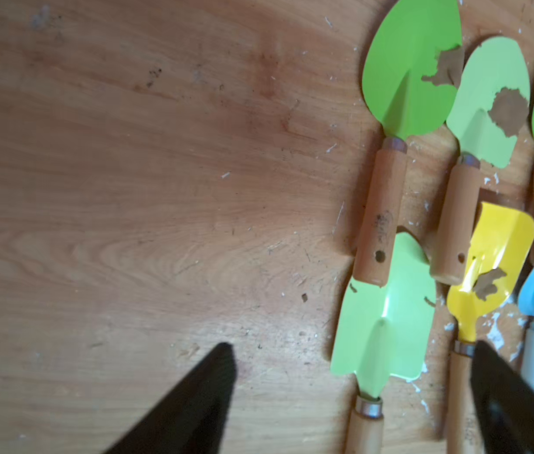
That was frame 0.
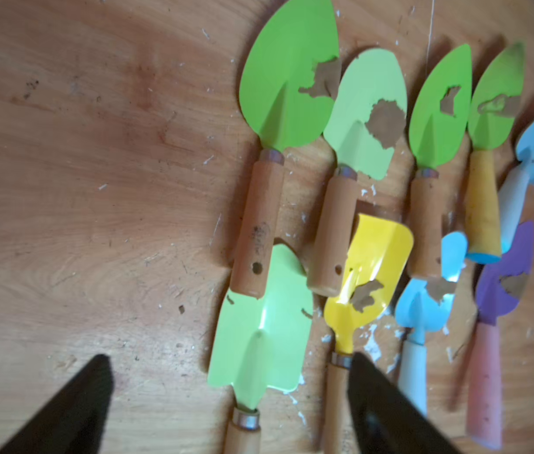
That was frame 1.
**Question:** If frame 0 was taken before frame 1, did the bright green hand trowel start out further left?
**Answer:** no

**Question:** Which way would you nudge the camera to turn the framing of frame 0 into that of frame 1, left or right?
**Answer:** right

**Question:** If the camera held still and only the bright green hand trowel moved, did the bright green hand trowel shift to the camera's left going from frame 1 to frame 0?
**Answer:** no

